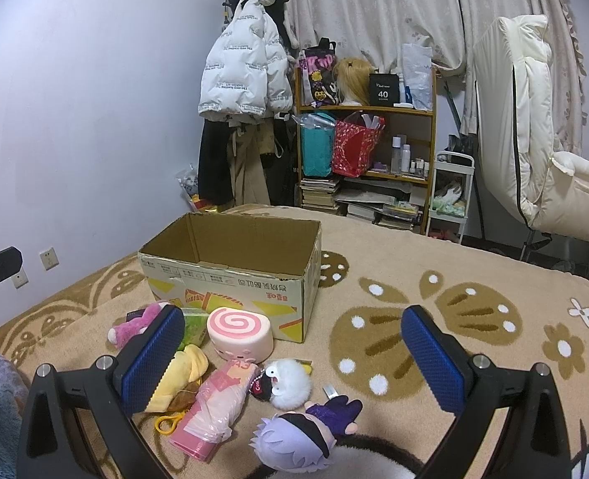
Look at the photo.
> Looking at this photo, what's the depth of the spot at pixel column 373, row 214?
128.3 centimetres
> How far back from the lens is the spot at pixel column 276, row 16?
101.9 centimetres
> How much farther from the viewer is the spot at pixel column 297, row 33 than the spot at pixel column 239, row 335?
86.3 centimetres
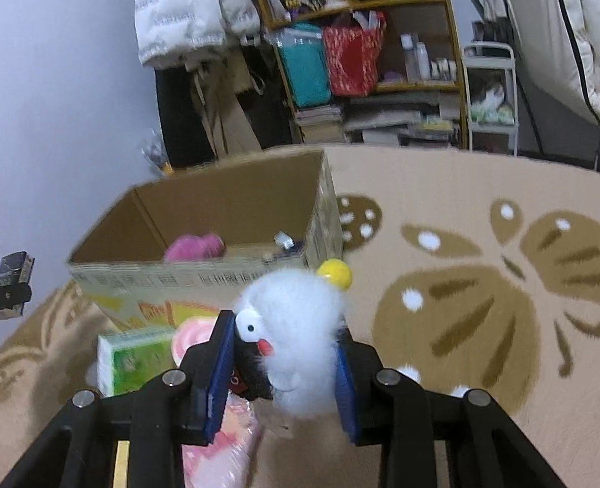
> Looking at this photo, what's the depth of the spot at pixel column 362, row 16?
81.3 centimetres
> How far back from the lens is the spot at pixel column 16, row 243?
80.9 centimetres
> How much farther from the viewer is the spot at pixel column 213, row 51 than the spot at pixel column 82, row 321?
64.7 centimetres
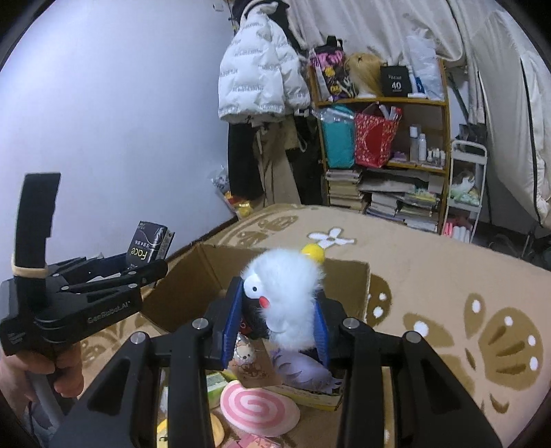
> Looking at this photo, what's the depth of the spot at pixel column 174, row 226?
120.5 centimetres
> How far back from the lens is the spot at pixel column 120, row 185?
91.4 centimetres
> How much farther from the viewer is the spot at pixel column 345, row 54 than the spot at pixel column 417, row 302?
55.5 centimetres
